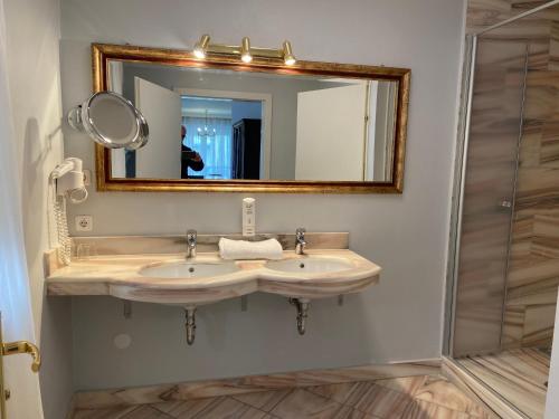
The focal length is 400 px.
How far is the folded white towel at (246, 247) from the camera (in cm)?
196.5
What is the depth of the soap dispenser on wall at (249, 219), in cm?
210.0
